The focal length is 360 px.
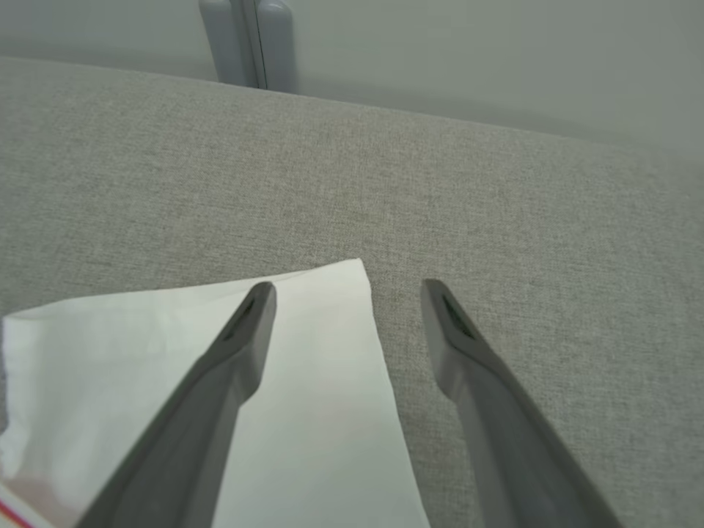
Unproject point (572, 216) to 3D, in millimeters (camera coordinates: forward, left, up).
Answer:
(183, -109, 23)

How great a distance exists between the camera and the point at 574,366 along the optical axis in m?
0.15

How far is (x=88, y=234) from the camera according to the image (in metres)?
0.14

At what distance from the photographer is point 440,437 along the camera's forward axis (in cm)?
13.5

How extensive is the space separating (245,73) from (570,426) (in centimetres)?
50.8

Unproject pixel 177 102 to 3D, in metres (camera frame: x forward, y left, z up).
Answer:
(0.184, 0.092, 0.085)

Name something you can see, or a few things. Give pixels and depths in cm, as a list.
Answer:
- white sleeve [157,344]: 13.6 cm

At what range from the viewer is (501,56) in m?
0.41

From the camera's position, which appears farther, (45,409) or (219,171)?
(219,171)

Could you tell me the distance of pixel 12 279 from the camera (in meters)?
0.13

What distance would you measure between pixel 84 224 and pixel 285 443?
0.12 meters

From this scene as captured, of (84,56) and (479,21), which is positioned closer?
(479,21)

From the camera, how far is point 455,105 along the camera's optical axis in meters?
0.48

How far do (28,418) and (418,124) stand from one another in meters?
0.21

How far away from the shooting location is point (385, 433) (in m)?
0.13

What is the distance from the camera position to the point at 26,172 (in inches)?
6.05

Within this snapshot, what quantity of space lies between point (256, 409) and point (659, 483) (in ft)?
0.52

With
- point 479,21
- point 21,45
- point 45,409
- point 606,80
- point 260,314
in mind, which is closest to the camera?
point 260,314
